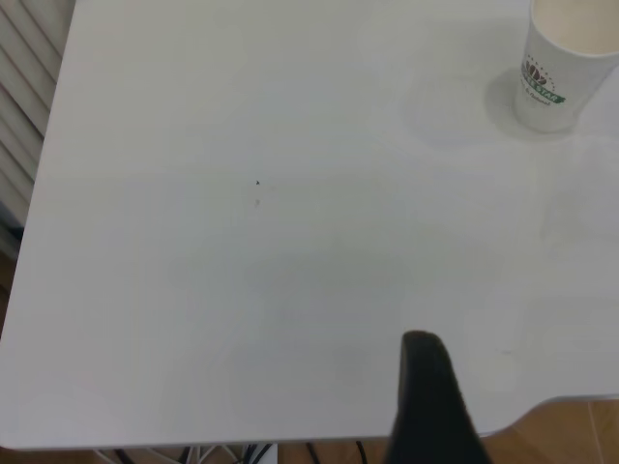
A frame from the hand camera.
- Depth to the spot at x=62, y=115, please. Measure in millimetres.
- It's 611 mm away.
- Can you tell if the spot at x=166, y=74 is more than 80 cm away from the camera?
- no
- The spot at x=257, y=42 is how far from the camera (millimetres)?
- 639 mm.
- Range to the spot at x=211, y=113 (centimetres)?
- 60.1 cm or so.
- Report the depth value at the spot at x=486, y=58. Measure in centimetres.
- Roughly 61.0 cm.
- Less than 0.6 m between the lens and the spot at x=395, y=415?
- yes
